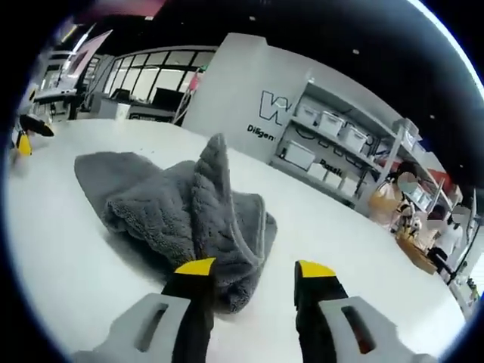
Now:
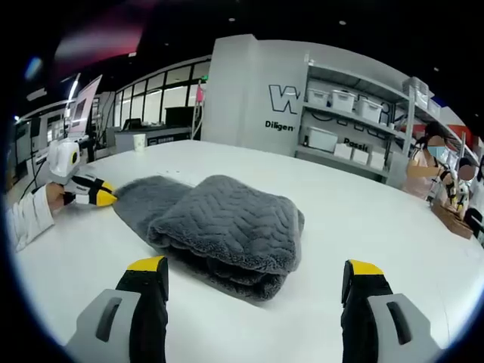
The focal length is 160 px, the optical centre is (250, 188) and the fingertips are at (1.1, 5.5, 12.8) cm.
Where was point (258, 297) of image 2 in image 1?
[224, 309]
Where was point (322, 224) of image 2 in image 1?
[292, 237]
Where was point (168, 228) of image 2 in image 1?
[126, 213]
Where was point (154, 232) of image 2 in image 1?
[111, 211]
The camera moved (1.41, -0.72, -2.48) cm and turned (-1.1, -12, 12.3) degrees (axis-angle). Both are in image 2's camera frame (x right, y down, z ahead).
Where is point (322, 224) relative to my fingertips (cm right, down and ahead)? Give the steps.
In image 1: (292, 237)
Lens distortion: too large to triangulate
Estimated depth ~ 28.7 cm
Right of the camera ~ 14.1 cm
Down from the camera ~ 7.2 cm
Offset = (right, down, depth) - fingertips = (14.1, 7.2, 28.7) - (1.1, 5.5, 12.8) = (13.0, 1.7, 15.9) cm
Would the fingertips close on that exact spot? no
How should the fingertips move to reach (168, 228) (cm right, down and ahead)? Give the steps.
In image 1: (126, 213)
Lens distortion: too large to triangulate
Estimated depth ~ 15.0 cm
Right of the camera ~ -8.8 cm
Down from the camera ~ 4.3 cm
Offset = (right, down, depth) - fingertips = (-8.8, 4.3, 15.0) - (1.1, 5.5, 12.8) = (-9.9, -1.2, 2.2) cm
Would the fingertips close on that exact spot? no
